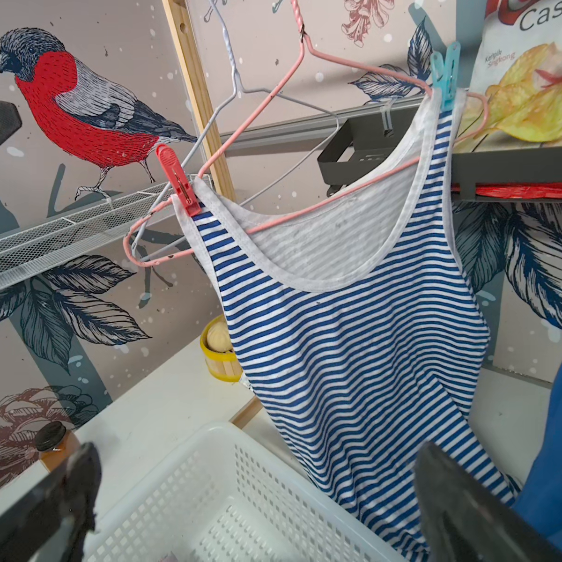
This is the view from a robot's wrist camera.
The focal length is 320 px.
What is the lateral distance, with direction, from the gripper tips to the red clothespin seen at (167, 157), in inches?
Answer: About 2.6 inches left.
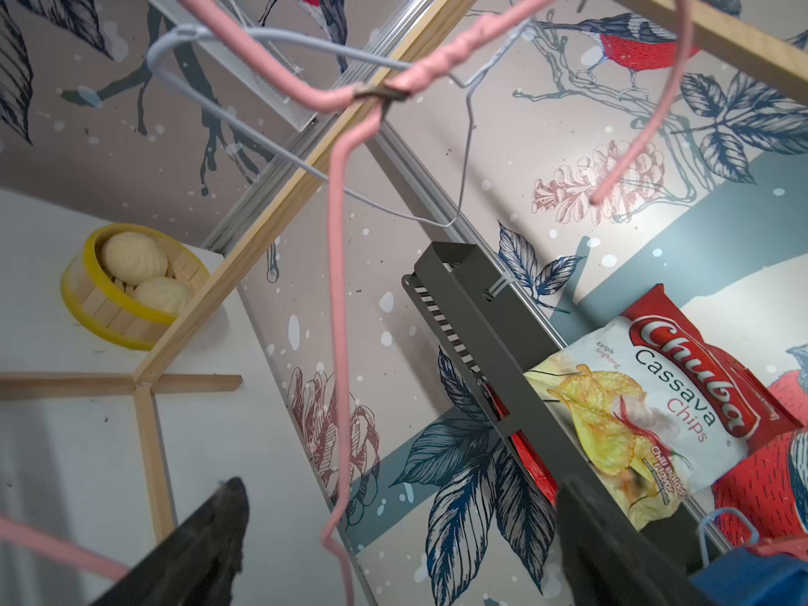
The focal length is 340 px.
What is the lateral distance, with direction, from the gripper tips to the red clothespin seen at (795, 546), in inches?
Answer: About 9.7 inches right.
